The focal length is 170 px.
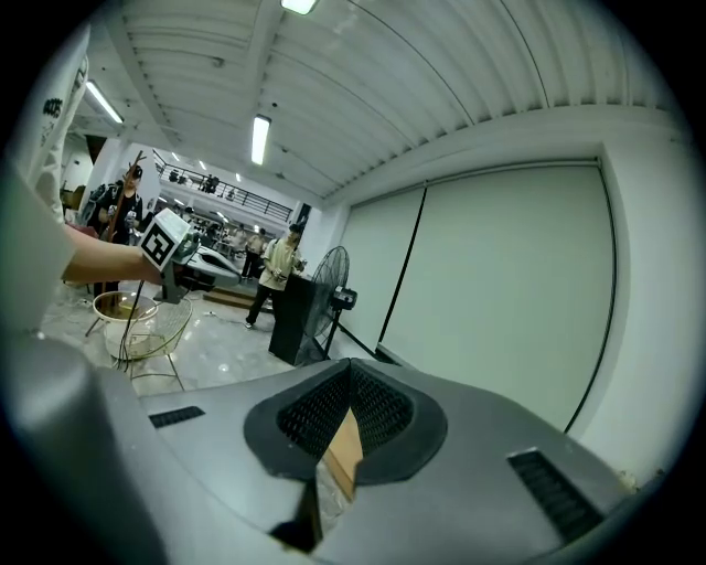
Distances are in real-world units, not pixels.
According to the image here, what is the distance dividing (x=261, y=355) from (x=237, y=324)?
801 mm

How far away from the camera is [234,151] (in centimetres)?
227.9

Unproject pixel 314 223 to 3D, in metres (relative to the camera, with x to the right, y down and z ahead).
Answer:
(-1.017, -1.451, 4.068)

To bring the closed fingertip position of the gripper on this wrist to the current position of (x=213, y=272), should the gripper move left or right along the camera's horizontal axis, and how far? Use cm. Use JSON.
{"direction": "left", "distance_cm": 25.9}

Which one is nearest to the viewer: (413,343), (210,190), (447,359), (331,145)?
(447,359)

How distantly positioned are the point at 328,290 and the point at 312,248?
104.17 inches

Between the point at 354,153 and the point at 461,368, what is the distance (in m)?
2.687

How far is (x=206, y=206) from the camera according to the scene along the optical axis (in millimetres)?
4926

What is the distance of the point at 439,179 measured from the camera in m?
1.538

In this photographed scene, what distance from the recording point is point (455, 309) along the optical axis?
119.5 centimetres

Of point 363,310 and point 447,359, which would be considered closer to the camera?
point 447,359

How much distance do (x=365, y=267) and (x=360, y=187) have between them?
1361 millimetres

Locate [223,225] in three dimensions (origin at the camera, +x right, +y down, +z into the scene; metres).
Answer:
(-4.652, -1.943, 4.873)

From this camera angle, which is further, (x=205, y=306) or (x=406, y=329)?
(x=205, y=306)

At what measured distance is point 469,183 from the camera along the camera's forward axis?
1275 millimetres

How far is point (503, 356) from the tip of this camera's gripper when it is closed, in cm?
128.7

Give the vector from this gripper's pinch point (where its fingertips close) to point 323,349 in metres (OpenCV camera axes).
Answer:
(-0.438, 0.928, 2.161)

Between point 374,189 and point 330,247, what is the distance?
1.290 meters

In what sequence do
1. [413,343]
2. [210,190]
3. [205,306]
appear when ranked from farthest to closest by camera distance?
[210,190]
[205,306]
[413,343]

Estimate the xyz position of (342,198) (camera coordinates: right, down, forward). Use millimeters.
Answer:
(-236, -1561, 2975)

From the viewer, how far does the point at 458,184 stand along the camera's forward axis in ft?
4.495

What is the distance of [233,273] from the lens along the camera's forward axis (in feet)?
0.974

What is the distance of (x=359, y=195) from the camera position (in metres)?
2.609

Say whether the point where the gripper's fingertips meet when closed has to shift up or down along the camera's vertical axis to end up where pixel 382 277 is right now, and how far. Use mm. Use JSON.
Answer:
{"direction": "up", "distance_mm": 89}

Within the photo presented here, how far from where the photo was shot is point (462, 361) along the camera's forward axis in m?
1.033

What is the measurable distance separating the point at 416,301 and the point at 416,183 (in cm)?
141.3
